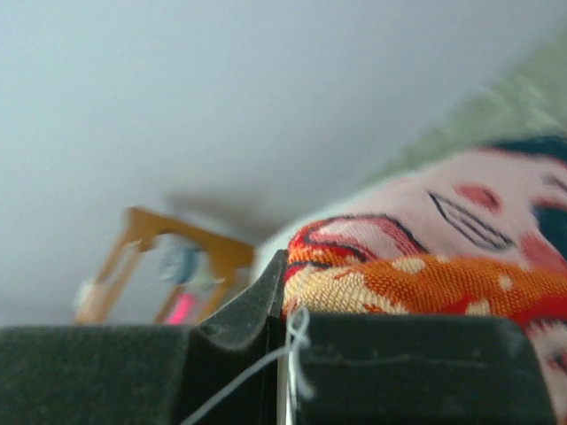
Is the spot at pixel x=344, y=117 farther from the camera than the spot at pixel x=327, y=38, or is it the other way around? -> the spot at pixel x=344, y=117
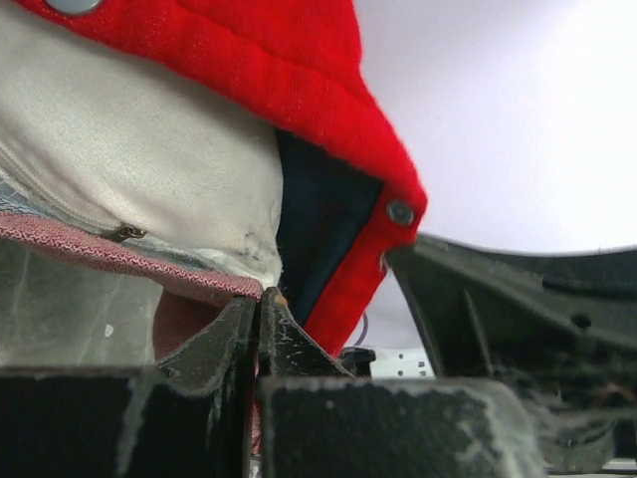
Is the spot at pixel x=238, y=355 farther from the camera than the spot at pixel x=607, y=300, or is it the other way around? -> the spot at pixel x=607, y=300
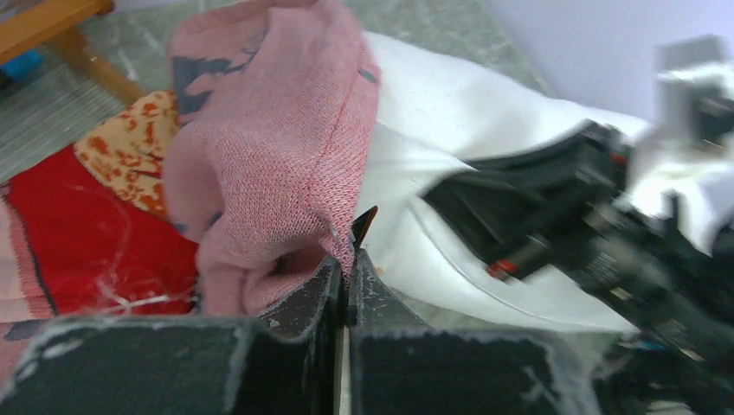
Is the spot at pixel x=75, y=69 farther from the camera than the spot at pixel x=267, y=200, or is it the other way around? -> the spot at pixel x=75, y=69
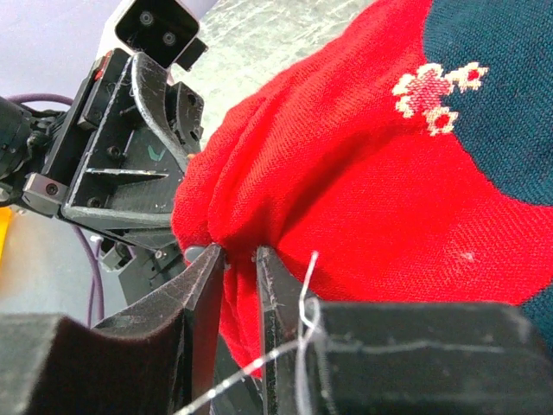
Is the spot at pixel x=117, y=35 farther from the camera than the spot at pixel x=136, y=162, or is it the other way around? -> the spot at pixel x=117, y=35
